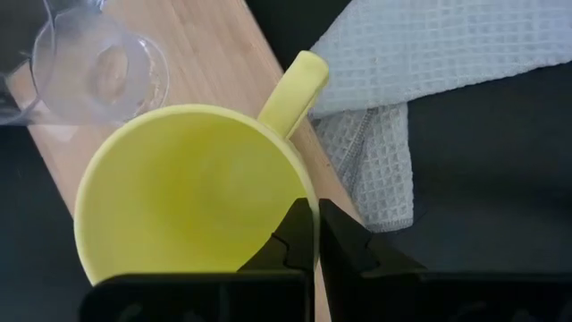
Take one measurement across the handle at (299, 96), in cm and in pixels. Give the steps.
Physical size ≈ 1.6 cm
Edges: (279, 83), (313, 105)
Apparent size = sqrt((313 - 279)^2 + (105 - 83)^2) = 40 px
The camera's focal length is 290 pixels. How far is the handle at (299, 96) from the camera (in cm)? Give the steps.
Distance = focal length * physical size / apparent size = 290 * 1.6 / 40 = 11.6 cm
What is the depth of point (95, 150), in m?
0.218
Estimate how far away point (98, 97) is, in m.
0.214
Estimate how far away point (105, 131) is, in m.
0.215
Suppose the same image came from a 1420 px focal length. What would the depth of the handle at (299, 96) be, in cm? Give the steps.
Distance = focal length * physical size / apparent size = 1420 * 1.6 / 40 = 56.8 cm
